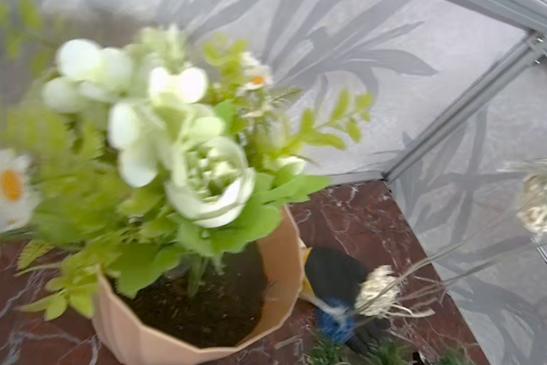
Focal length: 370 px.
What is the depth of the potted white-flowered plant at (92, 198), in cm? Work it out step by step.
Actual span ≈ 17.6 cm
Edges: (45, 317), (161, 29)
Span in the image = √((161 - 45)² + (317 - 29)²) = 310 px
Distance from the camera = focal length · actual span / span in the image = 370 · 17.6 / 310 = 21.0 cm
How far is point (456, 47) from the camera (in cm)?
58.7
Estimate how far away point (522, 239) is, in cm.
71.3
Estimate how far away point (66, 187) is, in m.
0.173
